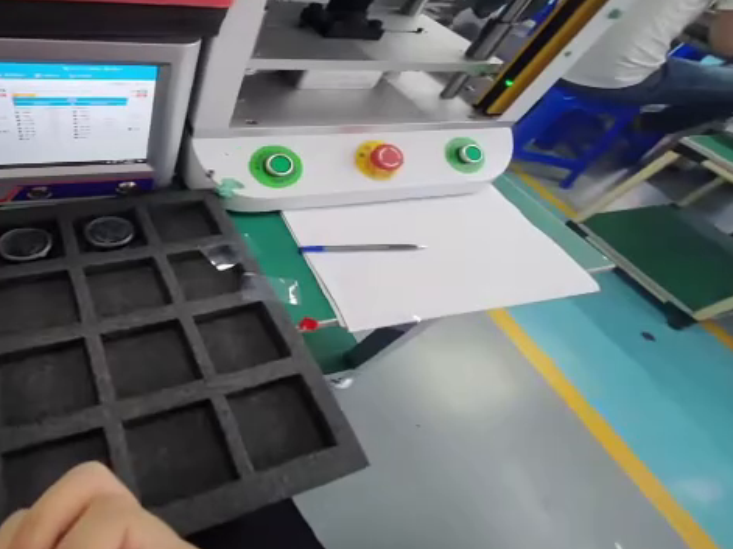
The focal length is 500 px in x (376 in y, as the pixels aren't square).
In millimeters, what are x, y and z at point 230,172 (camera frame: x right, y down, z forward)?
(-128, -127, 457)

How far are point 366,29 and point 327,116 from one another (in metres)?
0.14

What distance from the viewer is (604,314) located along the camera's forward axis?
62.28 inches

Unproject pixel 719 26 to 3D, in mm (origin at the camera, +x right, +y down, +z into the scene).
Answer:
(888, -850, 1397)

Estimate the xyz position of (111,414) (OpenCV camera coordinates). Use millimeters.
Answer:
(-159, 116, 318)

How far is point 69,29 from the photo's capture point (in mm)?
245

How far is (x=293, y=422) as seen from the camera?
388mm

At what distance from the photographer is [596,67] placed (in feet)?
4.79

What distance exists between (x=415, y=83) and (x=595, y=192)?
1.61 metres

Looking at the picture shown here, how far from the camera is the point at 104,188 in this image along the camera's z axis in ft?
1.38

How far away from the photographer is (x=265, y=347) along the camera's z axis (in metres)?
0.41

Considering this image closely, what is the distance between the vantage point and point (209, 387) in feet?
1.15

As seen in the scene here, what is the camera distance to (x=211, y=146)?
17.64 inches

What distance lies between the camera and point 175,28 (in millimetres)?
288
